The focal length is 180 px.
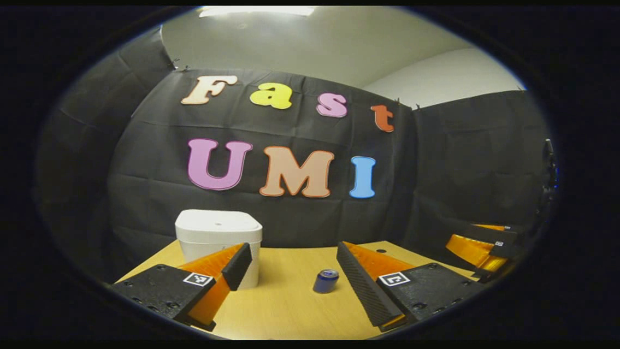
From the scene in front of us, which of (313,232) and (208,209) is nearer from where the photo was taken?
(208,209)

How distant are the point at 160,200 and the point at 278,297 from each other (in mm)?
694

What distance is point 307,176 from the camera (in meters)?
0.811

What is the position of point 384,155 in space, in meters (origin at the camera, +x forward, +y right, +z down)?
(0.908, 0.427, -0.119)

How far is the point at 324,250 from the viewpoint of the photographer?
2.597 feet

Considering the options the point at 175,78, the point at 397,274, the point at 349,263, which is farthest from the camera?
the point at 175,78

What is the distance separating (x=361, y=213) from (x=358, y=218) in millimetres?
32

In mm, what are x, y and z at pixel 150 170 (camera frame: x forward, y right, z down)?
(550, -748, -25)

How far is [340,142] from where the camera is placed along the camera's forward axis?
0.863 meters

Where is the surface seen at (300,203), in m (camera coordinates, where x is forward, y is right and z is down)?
(0.809, -0.046, 0.157)

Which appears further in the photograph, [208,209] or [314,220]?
[314,220]

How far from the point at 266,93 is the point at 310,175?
0.536 meters

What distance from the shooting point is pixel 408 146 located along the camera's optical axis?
0.914 metres

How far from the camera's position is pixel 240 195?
721 mm

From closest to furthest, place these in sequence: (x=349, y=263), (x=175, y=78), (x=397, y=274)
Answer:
(x=397, y=274) < (x=349, y=263) < (x=175, y=78)

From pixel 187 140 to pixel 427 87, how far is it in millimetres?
1495

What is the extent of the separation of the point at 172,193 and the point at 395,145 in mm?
1215

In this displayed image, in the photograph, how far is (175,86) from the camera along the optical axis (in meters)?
0.603

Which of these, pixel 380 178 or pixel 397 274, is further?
pixel 380 178

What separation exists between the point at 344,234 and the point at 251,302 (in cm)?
66.6

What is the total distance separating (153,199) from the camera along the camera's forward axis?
54.9cm

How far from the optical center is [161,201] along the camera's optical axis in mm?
569

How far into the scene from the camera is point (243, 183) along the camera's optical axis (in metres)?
0.728
